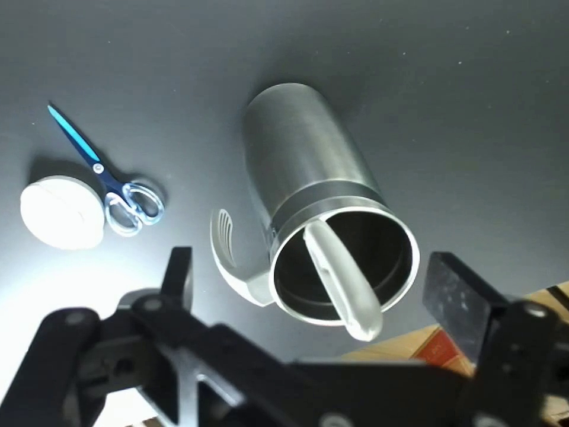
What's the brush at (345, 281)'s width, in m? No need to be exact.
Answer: 0.02 m.
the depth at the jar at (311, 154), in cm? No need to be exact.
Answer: 29 cm.
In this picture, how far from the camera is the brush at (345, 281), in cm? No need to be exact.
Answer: 18 cm.
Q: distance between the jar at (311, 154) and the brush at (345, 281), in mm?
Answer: 126 mm.
